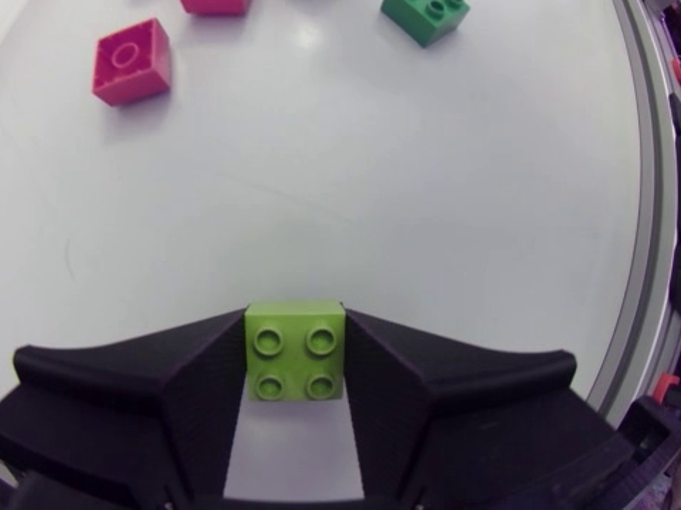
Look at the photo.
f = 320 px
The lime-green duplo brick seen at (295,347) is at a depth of 98 mm.
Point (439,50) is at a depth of 133 mm.
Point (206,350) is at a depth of 60 mm.
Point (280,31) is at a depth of 123 mm.
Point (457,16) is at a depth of 117 mm.
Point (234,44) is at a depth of 120 mm.
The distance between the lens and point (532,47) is 141 mm.
